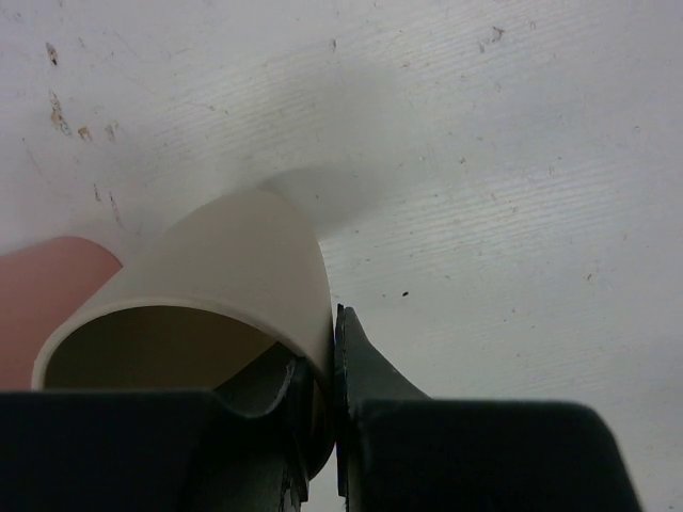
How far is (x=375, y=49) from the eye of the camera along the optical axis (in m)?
0.190

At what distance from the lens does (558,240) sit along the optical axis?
220mm

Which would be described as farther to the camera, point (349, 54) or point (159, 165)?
point (159, 165)

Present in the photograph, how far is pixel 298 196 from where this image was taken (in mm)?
218

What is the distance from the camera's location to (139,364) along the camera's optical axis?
0.138 m

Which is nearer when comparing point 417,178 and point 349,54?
point 349,54

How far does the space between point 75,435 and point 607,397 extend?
30.0 centimetres

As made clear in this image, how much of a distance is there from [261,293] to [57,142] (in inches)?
7.09

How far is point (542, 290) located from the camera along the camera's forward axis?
23.3 cm

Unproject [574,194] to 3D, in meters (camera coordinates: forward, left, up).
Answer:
(0.211, -0.116, 0.033)

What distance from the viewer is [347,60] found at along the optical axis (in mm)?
192

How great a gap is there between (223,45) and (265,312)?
14.8 centimetres

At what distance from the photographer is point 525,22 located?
0.182 metres

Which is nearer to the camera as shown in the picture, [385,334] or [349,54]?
[349,54]

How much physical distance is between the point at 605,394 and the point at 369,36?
250 millimetres

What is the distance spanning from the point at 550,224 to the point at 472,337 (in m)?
0.078

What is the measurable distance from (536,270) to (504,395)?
0.088 m

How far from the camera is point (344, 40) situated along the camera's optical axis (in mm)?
189

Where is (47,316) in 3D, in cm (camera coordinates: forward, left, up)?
(17.7, 13.0, -2.5)

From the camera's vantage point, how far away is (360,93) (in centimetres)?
19.7

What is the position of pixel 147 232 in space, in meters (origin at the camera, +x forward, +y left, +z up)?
(0.231, 0.112, 0.015)
